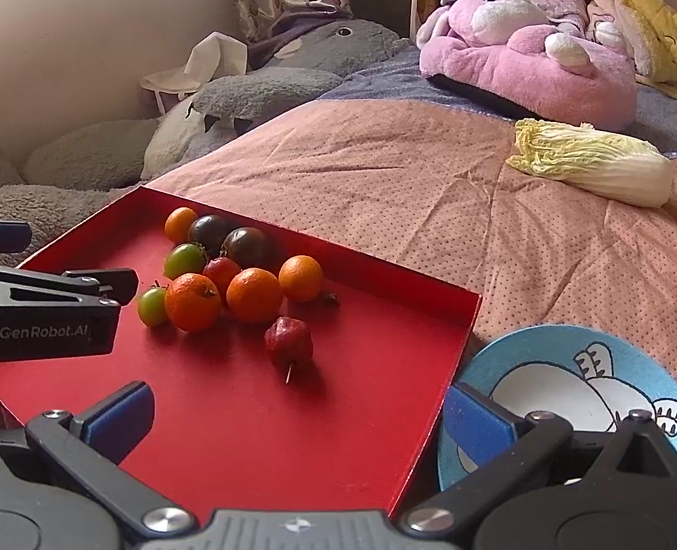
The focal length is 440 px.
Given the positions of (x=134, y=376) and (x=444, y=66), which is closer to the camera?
(x=134, y=376)

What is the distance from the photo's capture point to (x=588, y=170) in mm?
444

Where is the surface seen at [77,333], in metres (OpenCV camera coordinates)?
(-0.090, 0.020, 0.135)

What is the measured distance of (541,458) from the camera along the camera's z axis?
7.3 centimetres

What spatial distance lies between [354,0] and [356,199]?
134.5cm

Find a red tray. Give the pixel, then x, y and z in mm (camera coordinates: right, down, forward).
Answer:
[241, 434], at (-56, 95, 249)

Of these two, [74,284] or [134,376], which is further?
[134,376]

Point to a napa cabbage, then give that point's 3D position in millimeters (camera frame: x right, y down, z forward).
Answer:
(594, 162), at (293, -128, 438)

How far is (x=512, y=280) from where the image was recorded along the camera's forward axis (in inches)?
13.88

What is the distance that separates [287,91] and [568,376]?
33.24 inches

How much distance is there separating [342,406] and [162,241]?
0.230m

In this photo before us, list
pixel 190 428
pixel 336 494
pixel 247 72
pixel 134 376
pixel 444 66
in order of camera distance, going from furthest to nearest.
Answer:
1. pixel 247 72
2. pixel 444 66
3. pixel 134 376
4. pixel 190 428
5. pixel 336 494

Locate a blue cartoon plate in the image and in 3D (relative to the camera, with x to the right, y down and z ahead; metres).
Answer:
(600, 386), at (0.191, 0.079, 0.276)

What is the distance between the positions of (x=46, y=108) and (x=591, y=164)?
1.271 metres

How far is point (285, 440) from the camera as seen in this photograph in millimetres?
248

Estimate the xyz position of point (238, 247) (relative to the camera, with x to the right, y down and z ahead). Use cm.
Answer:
(-7.6, -2.2, 33.6)

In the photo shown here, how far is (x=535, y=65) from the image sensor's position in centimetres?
53.5

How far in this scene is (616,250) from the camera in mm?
385

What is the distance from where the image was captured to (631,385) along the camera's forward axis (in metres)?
0.266

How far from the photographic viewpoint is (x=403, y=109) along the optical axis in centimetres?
58.8
